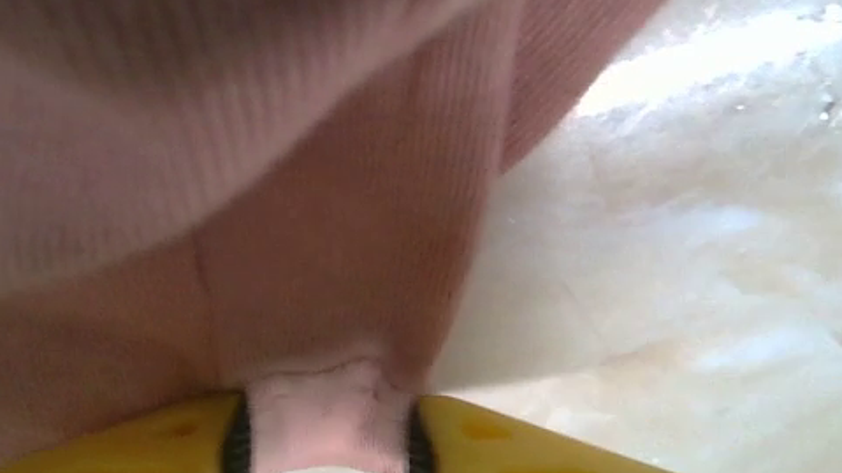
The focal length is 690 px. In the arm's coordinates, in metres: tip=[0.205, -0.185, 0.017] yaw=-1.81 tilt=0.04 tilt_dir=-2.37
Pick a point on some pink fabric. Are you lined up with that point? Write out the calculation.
Pink fabric: at (153, 213)
Spot straight below the gripper: (329, 411)
Offset right in the picture ≈ -0.020 m
Offset up in the picture ≈ 0.036 m
Picture right, in the arm's axes = (cos(yaw), sin(yaw)) = (cos(-1.81), sin(-1.81)) = (-0.237, -0.972)
Picture up, in the arm's axes = (-sin(yaw), cos(yaw)) = (0.972, -0.237)
Move = offset right × picture right + offset up × picture up = -0.020 × (-0.237, -0.972) + 0.036 × (0.972, -0.237) = (0.040, 0.011) m
Target = tip + move = (0.205, -0.185) + (0.040, 0.011) = (0.245, -0.174) m
Distance to move = √(0.040² + 0.011²) = 0.041 m
Lined up (within 0.02 m)? 0.041 ≥ 0.02, so no
